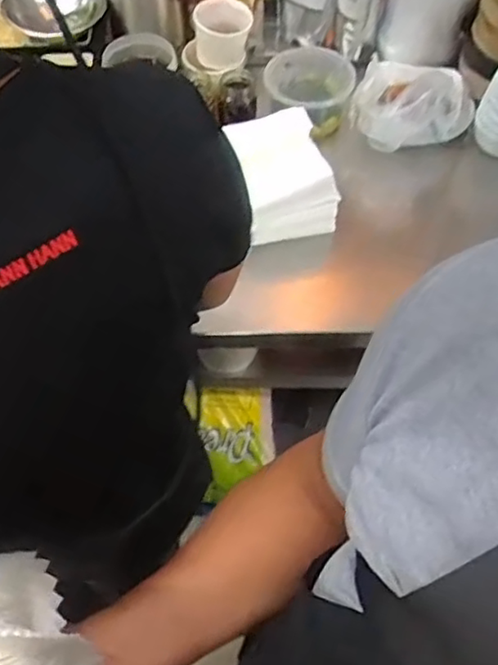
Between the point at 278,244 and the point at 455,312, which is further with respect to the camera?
the point at 278,244

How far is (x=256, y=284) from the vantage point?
3.335ft

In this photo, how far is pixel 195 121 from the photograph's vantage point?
19.68 inches

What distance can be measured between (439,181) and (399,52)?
264mm

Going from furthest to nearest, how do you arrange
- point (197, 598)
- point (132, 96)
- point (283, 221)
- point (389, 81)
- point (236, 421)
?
point (236, 421), point (389, 81), point (283, 221), point (197, 598), point (132, 96)

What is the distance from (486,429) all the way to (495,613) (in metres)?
0.067

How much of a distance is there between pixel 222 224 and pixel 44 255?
0.194 metres

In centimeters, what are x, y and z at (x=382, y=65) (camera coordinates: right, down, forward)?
(21.3, -42.9, 103.6)

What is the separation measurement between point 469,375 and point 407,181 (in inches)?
34.01

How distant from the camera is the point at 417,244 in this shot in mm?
1139

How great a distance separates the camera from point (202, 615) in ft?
1.650

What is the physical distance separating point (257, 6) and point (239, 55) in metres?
0.114

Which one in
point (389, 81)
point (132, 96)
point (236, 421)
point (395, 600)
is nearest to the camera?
point (395, 600)

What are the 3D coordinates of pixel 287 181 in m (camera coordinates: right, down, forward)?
(0.059, -0.236, 1.003)

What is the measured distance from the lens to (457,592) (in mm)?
252

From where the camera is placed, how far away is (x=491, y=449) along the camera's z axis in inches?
10.25

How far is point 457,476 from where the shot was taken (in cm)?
26.8

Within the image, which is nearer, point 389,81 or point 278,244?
point 278,244

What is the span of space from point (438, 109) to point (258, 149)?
0.274 meters

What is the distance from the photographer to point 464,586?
250 millimetres

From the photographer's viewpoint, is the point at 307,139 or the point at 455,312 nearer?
the point at 455,312

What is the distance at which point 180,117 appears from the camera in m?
0.485

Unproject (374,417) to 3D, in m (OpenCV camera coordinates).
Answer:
(0.062, 0.042, 0.327)
